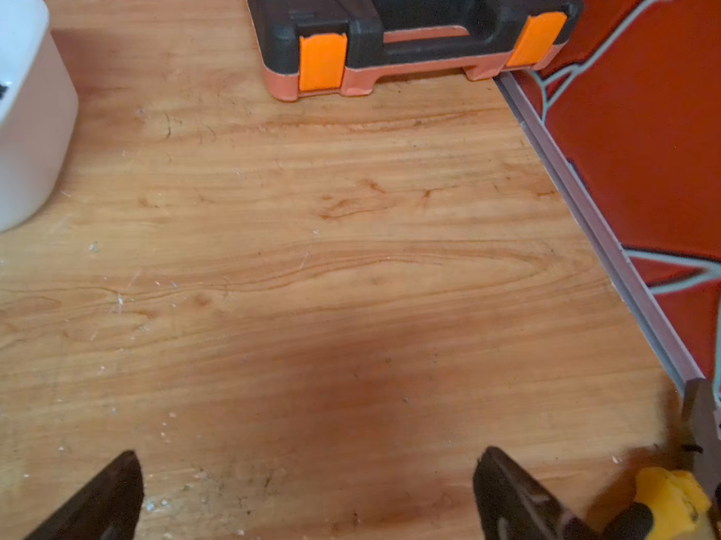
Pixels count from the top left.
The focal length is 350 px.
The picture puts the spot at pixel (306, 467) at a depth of 16.8 centimetres.
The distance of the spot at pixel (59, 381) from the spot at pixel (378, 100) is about 29.7 centimetres.
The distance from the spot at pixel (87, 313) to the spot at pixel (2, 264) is 6.6 centimetres.
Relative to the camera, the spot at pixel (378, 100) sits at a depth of 30.8 centimetres.
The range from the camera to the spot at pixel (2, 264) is 18.2 centimetres.
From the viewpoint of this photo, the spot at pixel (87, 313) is 17.9 centimetres away.
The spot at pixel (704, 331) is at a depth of 27.4 centimetres.
